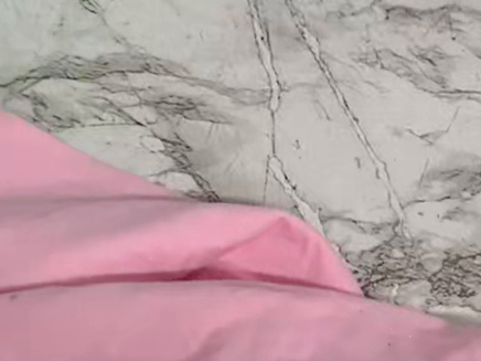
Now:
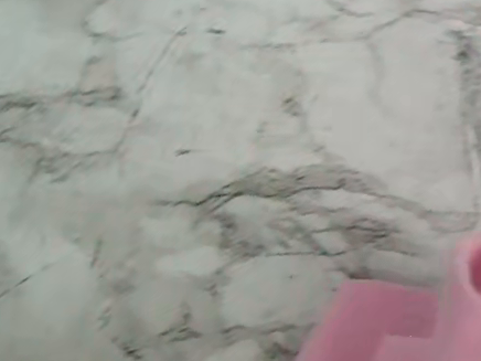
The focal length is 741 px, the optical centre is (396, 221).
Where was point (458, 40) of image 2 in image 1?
out of view
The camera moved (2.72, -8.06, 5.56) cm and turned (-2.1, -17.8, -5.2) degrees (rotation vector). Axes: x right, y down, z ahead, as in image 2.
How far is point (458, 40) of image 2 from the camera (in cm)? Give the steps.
Match in image 1: out of view, so can't triangulate
Depth by eye ≈ 40.6 cm
